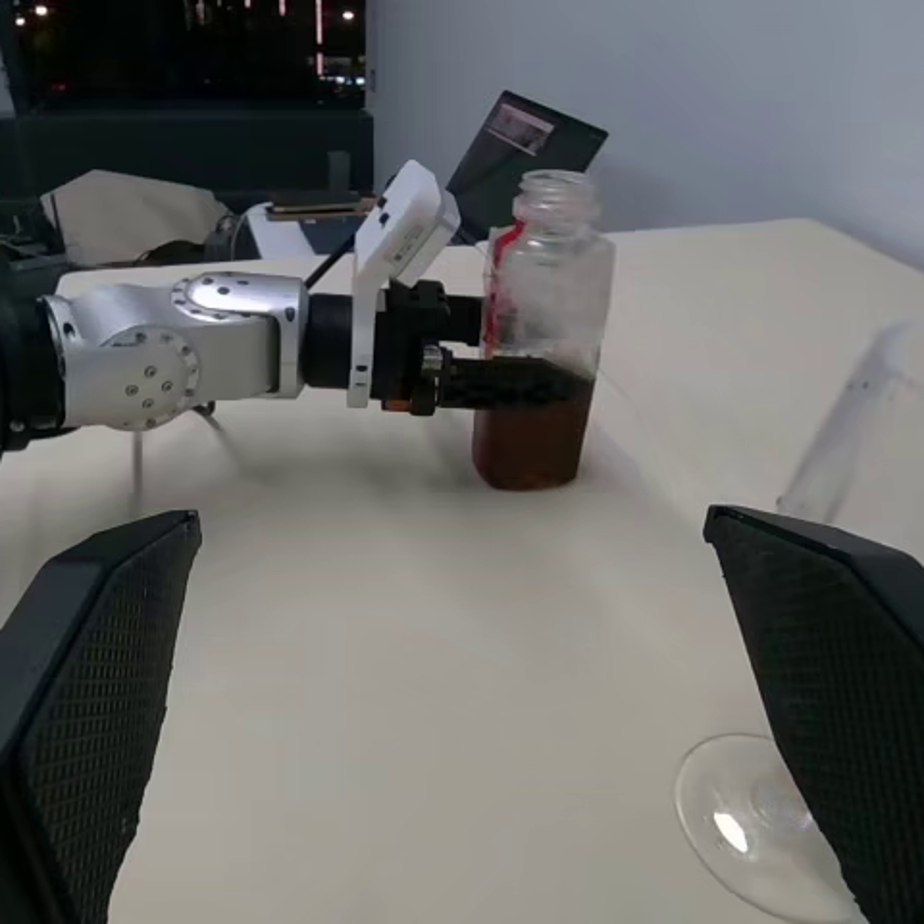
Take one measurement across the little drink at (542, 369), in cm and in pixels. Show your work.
Actual span ≈ 16.1 cm
Opposite edges: (533, 488), (559, 172)
Span in pixels = √((559 − 533)² + (488 − 172)²) = 317 px
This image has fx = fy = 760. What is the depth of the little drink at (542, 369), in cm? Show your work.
Depth = focal length × actual span / span in pixels = 760 × 16.1 / 317 = 38.6 cm
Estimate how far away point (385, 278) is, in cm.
36.1
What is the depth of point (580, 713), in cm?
29.4
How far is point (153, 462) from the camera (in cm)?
42.5
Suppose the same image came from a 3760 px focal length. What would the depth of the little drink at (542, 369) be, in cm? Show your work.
Depth = focal length × actual span / span in pixels = 3760 × 16.1 / 317 = 191.0 cm
